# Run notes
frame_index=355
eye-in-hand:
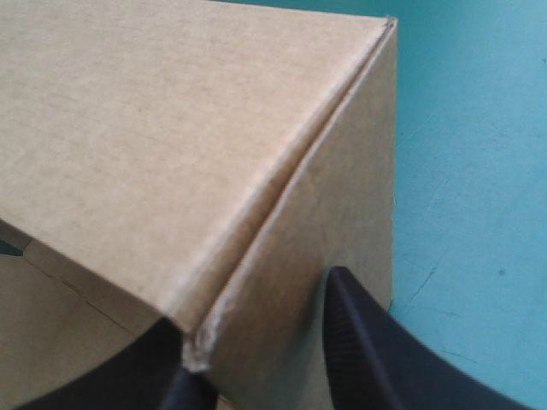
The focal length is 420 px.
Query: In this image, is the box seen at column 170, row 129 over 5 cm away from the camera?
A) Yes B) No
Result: A)
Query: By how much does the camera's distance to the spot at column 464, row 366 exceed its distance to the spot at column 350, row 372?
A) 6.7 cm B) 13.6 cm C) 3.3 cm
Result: B)
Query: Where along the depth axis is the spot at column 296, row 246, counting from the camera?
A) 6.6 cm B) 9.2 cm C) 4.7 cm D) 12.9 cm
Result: B)
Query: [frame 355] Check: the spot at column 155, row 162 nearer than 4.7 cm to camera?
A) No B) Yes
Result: A)
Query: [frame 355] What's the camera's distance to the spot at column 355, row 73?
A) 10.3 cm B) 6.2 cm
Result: A)
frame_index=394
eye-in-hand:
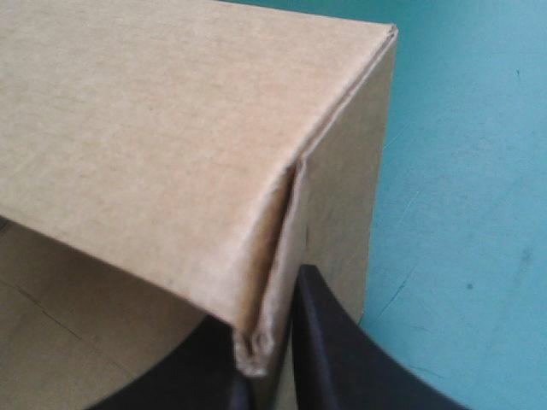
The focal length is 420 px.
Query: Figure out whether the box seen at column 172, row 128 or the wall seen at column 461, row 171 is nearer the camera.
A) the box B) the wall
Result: A)
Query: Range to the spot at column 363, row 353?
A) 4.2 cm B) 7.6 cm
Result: B)
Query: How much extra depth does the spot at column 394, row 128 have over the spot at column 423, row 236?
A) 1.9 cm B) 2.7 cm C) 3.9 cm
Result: C)
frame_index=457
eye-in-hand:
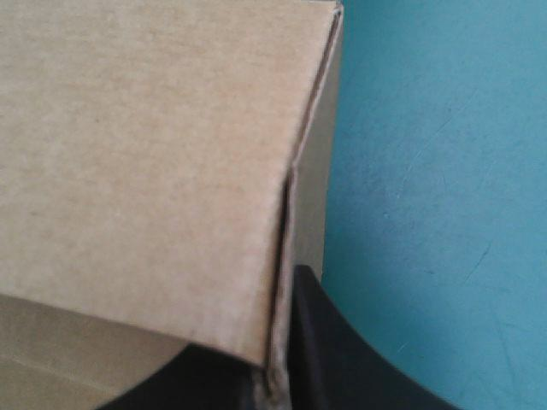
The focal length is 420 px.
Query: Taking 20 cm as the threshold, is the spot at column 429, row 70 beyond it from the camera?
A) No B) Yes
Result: B)
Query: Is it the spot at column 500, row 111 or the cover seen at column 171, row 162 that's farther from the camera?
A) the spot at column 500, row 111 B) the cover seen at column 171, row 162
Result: A)
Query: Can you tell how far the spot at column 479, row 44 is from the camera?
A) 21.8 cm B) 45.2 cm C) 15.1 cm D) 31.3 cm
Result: D)
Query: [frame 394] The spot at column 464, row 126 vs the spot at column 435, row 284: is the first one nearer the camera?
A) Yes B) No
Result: B)
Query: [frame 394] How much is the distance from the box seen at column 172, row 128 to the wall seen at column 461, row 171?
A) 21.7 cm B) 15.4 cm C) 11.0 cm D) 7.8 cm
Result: A)
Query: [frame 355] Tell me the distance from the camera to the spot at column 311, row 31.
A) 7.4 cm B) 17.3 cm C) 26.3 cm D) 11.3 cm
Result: D)
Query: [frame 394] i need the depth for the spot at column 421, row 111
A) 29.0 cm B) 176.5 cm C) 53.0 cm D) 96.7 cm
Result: A)
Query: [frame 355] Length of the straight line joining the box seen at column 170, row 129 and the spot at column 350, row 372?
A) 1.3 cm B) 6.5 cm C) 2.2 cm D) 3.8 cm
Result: B)
